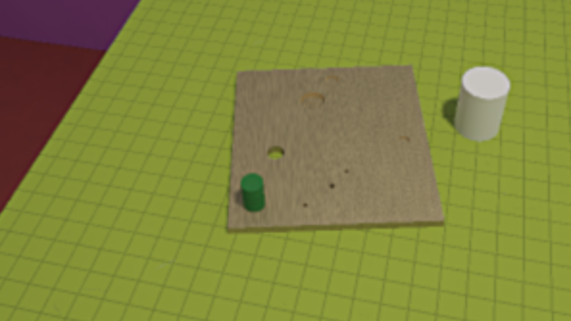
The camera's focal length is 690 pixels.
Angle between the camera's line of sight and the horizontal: 49°
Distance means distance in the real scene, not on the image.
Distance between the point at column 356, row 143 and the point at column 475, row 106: 116 mm
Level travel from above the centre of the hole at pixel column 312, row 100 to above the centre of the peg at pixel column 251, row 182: 139 mm
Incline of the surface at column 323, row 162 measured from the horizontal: 0°
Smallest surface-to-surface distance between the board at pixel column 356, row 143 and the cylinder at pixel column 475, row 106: 32 mm
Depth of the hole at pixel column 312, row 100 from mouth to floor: 7 mm
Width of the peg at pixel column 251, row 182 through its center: 20 mm
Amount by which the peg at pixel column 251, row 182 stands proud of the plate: 30 mm
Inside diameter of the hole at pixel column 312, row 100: 26 mm
